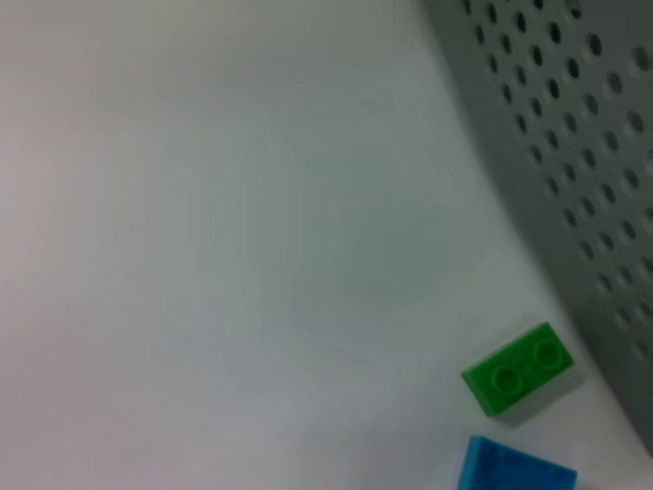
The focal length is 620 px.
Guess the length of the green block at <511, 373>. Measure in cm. 3.2 cm.
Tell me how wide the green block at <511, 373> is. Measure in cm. 1.6 cm.
